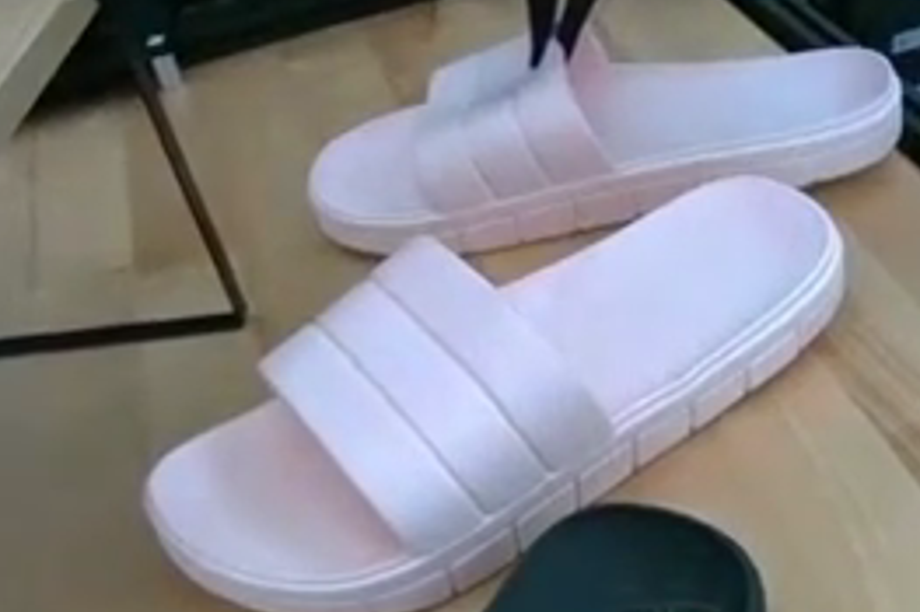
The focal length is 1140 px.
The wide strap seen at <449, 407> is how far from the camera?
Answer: about 33.3 centimeters
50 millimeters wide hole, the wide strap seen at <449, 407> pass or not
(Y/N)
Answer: N
